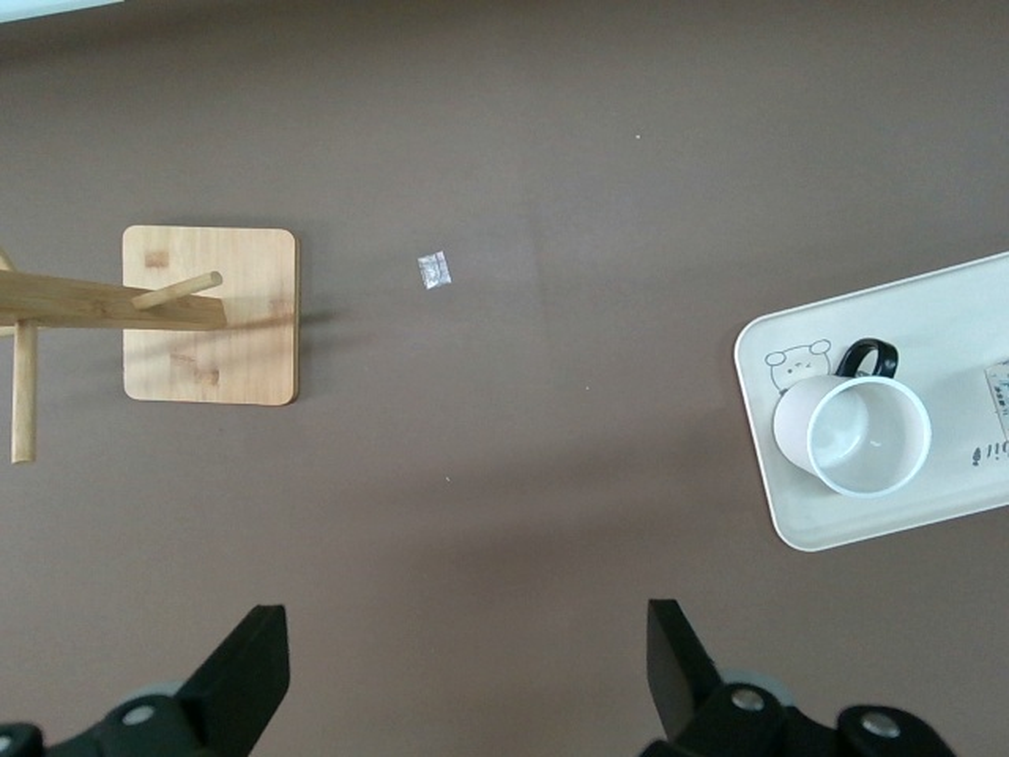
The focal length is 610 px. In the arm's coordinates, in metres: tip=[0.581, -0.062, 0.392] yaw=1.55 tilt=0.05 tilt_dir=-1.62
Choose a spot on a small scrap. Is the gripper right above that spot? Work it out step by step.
Small scrap: pixel (434, 273)
Spot straight below the gripper: (520, 415)
Offset right in the image ≈ -0.077 m
Offset up in the image ≈ 0.130 m
Image right, in the arm's axes = (cos(yaw), sin(yaw)) = (cos(1.55), sin(1.55)) = (0.021, 1.000)
Image up, in the arm's axes = (-sin(yaw), cos(yaw)) = (-1.000, 0.021)
Move = offset right × image right + offset up × image up = -0.077 × (0.021, 1.000) + 0.130 × (-1.000, 0.021) = (-0.132, -0.074) m
Target = tip + move = (0.581, -0.062) + (-0.132, -0.074) = (0.449, -0.136) m
Distance to move = √((-0.132)² + (-0.074)²) = 0.151 m
Lined up (within 0.02 m)? 0.151 ≥ 0.02, so no
